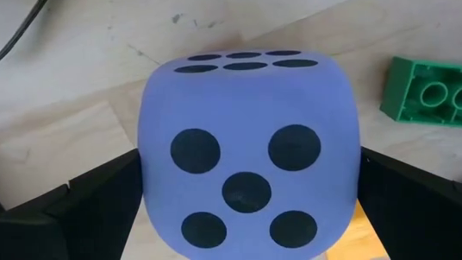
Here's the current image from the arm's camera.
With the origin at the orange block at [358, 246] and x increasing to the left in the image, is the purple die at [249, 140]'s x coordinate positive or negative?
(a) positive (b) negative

a

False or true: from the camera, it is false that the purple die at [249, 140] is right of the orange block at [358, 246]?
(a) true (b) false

a

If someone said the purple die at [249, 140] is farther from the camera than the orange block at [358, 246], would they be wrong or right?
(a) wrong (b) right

a

